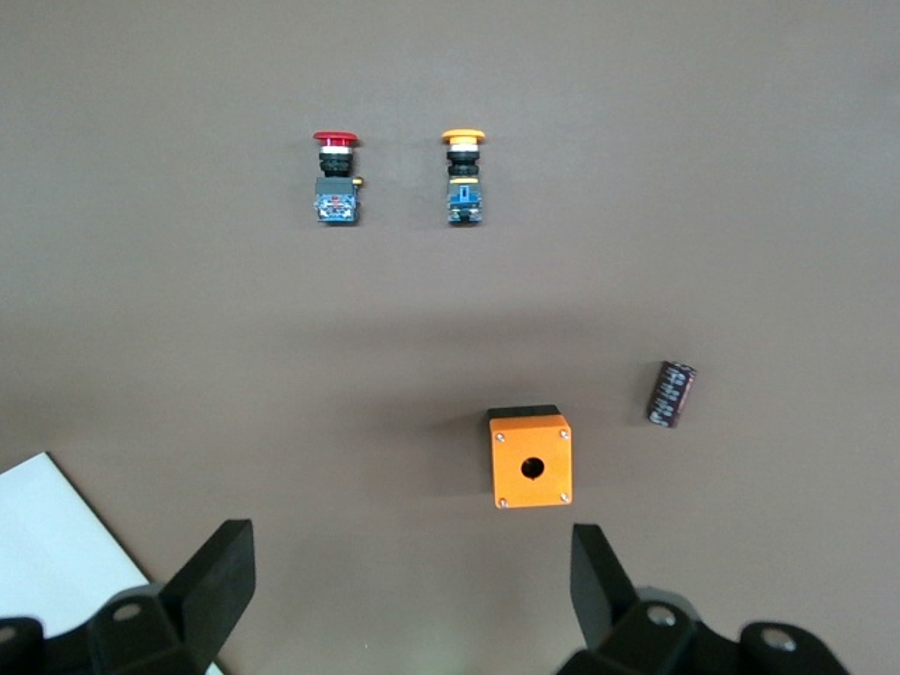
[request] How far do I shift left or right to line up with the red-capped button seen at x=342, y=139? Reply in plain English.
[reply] Approximately 8.3 cm left.
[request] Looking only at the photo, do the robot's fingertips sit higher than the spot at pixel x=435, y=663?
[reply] Yes.
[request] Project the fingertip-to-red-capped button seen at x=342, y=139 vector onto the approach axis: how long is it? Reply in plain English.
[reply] 33.5 cm or so.
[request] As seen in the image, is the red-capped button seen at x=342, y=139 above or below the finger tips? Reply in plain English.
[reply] In the image, the red-capped button seen at x=342, y=139 is above the finger tips.
